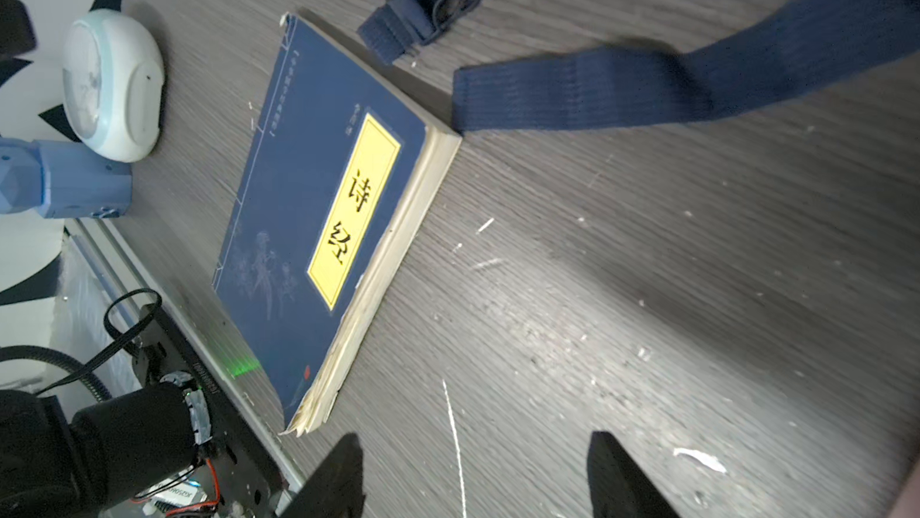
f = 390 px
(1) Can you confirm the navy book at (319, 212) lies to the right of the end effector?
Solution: no
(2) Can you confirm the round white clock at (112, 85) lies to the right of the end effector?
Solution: no
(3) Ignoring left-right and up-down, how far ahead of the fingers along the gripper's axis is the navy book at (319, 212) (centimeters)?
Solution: around 12.3cm
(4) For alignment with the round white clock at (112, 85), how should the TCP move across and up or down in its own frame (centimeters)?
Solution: left 27.5cm; up 4.6cm
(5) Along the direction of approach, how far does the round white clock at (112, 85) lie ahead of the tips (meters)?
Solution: around 0.234m
